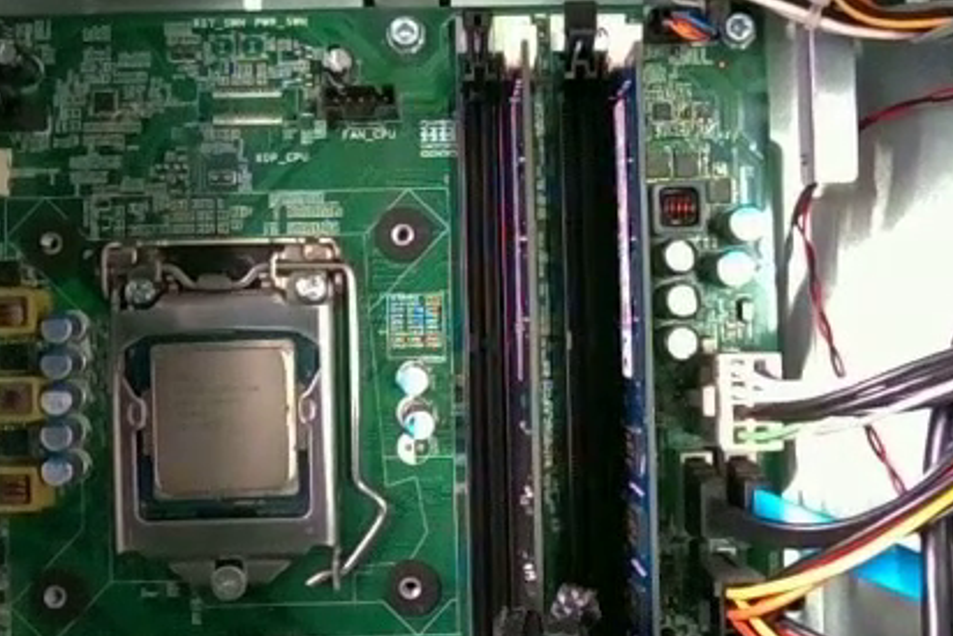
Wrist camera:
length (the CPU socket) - 2.9 inches
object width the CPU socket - 1.8 inches
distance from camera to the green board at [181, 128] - 7.8 inches
